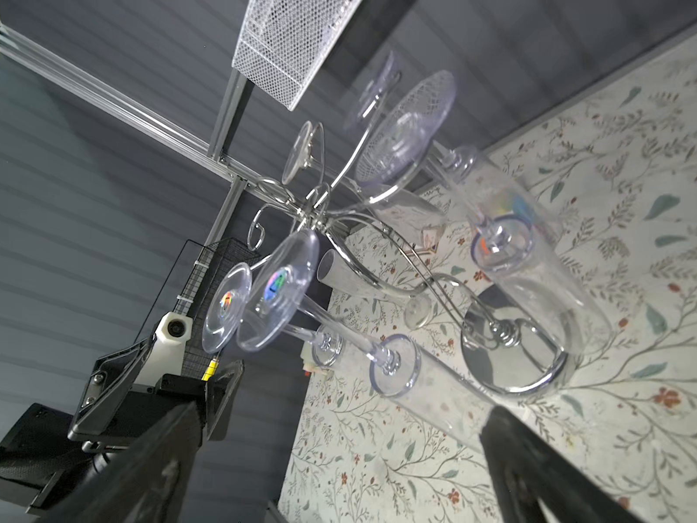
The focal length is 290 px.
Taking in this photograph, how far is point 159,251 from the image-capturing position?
0.718 m

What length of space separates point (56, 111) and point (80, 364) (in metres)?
0.551

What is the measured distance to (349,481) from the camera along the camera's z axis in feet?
1.783

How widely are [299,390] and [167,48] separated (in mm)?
830

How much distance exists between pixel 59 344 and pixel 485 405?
784 mm

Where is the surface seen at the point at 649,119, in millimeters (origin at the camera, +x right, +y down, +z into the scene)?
(364, -161, 361)

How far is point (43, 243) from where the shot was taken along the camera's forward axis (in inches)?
23.71

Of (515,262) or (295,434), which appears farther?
(295,434)

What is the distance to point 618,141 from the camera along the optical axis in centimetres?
38.1

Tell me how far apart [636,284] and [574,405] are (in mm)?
134

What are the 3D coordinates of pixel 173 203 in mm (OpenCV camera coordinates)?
(-464, -145, 759)

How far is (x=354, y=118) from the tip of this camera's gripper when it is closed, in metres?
0.231

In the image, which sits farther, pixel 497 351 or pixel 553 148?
pixel 553 148

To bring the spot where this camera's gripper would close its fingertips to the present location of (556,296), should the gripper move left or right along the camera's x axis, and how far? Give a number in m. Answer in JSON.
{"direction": "right", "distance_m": 0.162}

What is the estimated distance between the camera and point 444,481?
15.73 inches

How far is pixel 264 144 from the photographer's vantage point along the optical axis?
2.483 feet

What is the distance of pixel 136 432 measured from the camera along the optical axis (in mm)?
262

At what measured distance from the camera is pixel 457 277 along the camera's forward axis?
51.9 centimetres

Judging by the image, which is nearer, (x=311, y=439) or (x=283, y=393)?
(x=311, y=439)

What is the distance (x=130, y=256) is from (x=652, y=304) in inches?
35.73

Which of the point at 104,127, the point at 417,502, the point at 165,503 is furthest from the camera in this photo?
the point at 104,127

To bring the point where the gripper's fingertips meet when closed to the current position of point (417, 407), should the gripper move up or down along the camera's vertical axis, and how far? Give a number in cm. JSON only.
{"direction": "down", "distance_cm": 5.0}

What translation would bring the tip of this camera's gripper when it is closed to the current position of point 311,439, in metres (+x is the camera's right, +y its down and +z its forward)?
(-0.085, 0.343, 0.599)

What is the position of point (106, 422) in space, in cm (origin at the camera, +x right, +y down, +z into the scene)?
(-20.1, 12.6, 24.0)

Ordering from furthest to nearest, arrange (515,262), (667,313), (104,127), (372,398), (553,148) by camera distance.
1. (104,127)
2. (372,398)
3. (553,148)
4. (667,313)
5. (515,262)

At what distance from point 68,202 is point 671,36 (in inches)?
43.26

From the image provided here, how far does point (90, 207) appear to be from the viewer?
25.97 inches
